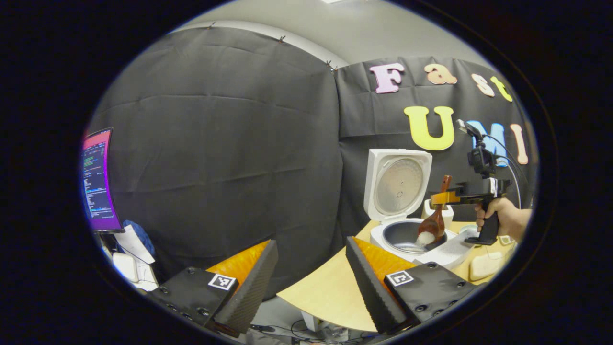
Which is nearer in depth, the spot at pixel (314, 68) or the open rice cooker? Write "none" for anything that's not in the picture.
The open rice cooker.
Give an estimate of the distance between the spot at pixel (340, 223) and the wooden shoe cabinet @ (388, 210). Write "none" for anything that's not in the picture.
none
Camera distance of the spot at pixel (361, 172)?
1069 mm.
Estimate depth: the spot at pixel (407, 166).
421 mm.
